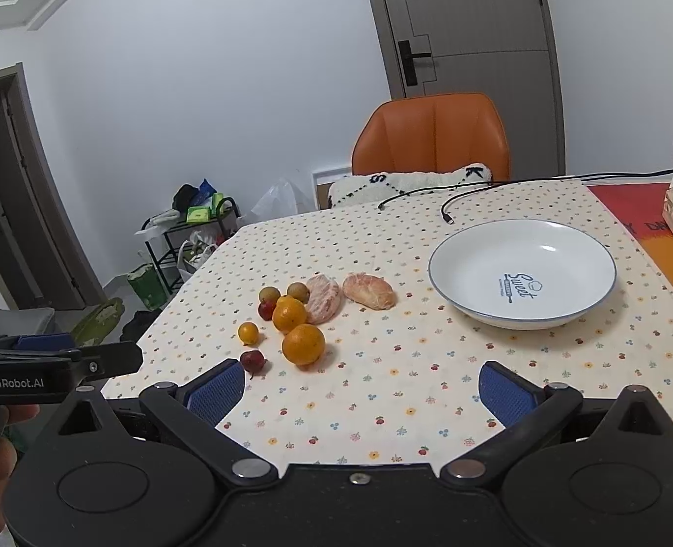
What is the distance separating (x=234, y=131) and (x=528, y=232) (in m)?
1.833

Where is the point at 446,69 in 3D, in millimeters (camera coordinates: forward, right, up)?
(1523, 518, 992)

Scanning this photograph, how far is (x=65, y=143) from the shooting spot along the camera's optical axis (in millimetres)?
2054

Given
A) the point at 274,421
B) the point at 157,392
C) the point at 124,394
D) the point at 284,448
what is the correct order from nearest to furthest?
1. the point at 157,392
2. the point at 284,448
3. the point at 274,421
4. the point at 124,394

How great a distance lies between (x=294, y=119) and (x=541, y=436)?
1950 millimetres

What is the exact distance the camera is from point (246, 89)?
1.748m

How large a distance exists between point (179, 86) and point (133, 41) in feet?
1.608

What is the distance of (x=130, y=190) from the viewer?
217.8 centimetres

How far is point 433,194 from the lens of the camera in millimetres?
678

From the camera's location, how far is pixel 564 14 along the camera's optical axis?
1.102m

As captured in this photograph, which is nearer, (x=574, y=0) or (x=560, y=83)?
(x=574, y=0)

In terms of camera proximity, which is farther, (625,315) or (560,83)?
(560,83)

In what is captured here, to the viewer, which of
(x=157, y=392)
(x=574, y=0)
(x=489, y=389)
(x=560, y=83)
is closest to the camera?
(x=157, y=392)

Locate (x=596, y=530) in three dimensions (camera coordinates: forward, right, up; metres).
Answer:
(0.033, 0.036, -0.037)

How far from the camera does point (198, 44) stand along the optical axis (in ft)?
5.382

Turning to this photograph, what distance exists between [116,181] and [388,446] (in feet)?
8.481

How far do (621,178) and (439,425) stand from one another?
0.648 m

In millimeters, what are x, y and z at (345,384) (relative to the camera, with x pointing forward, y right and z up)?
(322, 7, -99)

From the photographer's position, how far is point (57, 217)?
2141 millimetres

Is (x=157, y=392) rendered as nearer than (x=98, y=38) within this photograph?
Yes

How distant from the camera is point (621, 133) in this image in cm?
98.1

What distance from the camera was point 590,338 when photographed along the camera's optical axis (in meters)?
0.277

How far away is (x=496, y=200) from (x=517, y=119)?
1.334m
